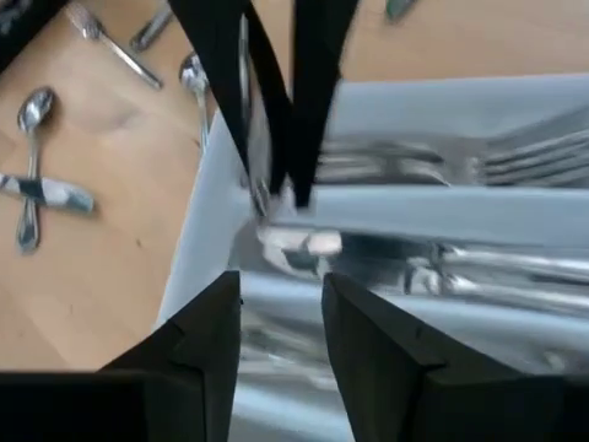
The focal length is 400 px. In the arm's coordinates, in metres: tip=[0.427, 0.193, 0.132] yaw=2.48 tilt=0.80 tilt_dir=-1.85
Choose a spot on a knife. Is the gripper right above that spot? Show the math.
Knife: at (57, 194)
Spot straight below the gripper: (354, 334)
Gap right in the picture ~ -0.236 m
Gap up in the picture ~ 0.121 m
Picture right, in the arm's axes = (cos(yaw), sin(yaw)) = (cos(2.48), sin(2.48)) = (-0.789, 0.614)
Picture up, in the arm's axes = (-sin(yaw), cos(yaw)) = (-0.614, -0.789)
Move = gap right * picture right + gap up * picture up = -0.236 * (-0.789, 0.614) + 0.121 * (-0.614, -0.789) = (0.112, -0.240) m
New position = tip + move = (0.427, 0.193) + (0.112, -0.240) = (0.539, -0.047) m
Distance to move = sqrt(0.112**2 + (-0.240)**2) = 0.265 m
Lined up (within 0.02 m)? 0.265 >= 0.02, so no
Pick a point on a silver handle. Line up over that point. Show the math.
Silver handle: at (130, 59)
Spot straight below the gripper: (354, 334)
Gap right in the picture ~ -0.187 m
Gap up in the picture ~ 0.259 m
Picture right, in the arm's axes = (cos(yaw), sin(yaw)) = (cos(2.48), sin(2.48)) = (-0.789, 0.614)
Picture up, in the arm's axes = (-sin(yaw), cos(yaw)) = (-0.614, -0.789)
Move = gap right * picture right + gap up * picture up = -0.187 * (-0.789, 0.614) + 0.259 * (-0.614, -0.789) = (-0.011, -0.319) m
New position = tip + move = (0.427, 0.193) + (-0.011, -0.319) = (0.416, -0.126) m
Distance to move = sqrt((-0.011)**2 + (-0.319)**2) = 0.319 m
Already lined up (within 0.02 m)? 0.319 >= 0.02, so no
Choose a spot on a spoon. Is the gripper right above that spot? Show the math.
Spoon: at (34, 109)
Spot straight below the gripper: (354, 334)
Gap right in the picture ~ -0.289 m
Gap up in the picture ~ 0.222 m
Picture right, in the arm's axes = (cos(yaw), sin(yaw)) = (cos(2.48), sin(2.48)) = (-0.789, 0.614)
Picture up, in the arm's axes = (-sin(yaw), cos(yaw)) = (-0.614, -0.789)
Move = gap right * picture right + gap up * picture up = -0.289 * (-0.789, 0.614) + 0.222 * (-0.614, -0.789) = (0.092, -0.353) m
New position = tip + move = (0.427, 0.193) + (0.092, -0.353) = (0.519, -0.160) m
Distance to move = sqrt(0.092**2 + (-0.353)**2) = 0.365 m
Lined up (within 0.02 m)? 0.365 >= 0.02, so no
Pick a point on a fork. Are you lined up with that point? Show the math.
Fork: at (86, 20)
Spot straight below the gripper: (354, 334)
Gap right in the picture ~ -0.253 m
Gap up in the picture ~ 0.334 m
Picture right, in the arm's axes = (cos(yaw), sin(yaw)) = (cos(2.48), sin(2.48)) = (-0.789, 0.614)
Picture up, in the arm's axes = (-sin(yaw), cos(yaw)) = (-0.614, -0.789)
Move = gap right * picture right + gap up * picture up = -0.253 * (-0.789, 0.614) + 0.334 * (-0.614, -0.789) = (-0.005, -0.419) m
New position = tip + move = (0.427, 0.193) + (-0.005, -0.419) = (0.422, -0.226) m
Distance to move = sqrt((-0.005)**2 + (-0.419)**2) = 0.419 m
Lined up (within 0.02 m)? 0.419 >= 0.02, so no
